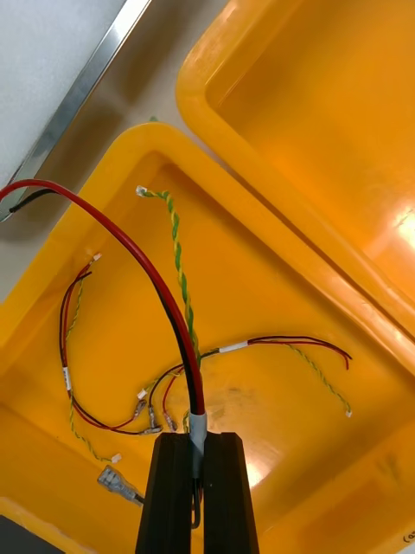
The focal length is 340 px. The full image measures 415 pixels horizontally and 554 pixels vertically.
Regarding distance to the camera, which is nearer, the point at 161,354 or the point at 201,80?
the point at 201,80

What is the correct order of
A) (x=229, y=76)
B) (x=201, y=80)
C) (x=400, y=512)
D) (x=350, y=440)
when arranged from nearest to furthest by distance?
(x=201, y=80), (x=229, y=76), (x=400, y=512), (x=350, y=440)

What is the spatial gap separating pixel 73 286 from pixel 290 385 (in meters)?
0.197

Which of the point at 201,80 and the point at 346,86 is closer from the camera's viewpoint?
the point at 201,80

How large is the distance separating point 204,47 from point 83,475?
0.352 m

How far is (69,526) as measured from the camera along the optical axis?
27.5 cm

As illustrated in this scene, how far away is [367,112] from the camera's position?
227 millimetres

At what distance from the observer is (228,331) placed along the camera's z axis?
0.914 feet

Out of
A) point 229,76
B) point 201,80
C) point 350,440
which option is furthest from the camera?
point 350,440

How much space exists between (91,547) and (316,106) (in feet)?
1.236

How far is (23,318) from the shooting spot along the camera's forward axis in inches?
8.36

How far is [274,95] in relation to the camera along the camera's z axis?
0.743ft

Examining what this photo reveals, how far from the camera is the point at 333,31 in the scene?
21.4cm

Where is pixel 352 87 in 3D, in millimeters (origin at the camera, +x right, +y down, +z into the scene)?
(101, -125, 223)

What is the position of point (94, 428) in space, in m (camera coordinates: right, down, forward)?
(-0.097, 0.140, 0.313)

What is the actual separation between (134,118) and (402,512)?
1.172 feet

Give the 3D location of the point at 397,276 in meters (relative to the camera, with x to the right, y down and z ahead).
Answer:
(0.150, 0.000, 0.258)

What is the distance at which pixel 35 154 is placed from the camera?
21.5cm

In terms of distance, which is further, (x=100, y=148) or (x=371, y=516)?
(x=371, y=516)

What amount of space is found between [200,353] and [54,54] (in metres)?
0.239

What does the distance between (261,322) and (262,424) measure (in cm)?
10.0

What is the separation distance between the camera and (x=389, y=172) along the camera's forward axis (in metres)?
0.237

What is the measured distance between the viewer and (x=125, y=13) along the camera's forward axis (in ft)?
0.621
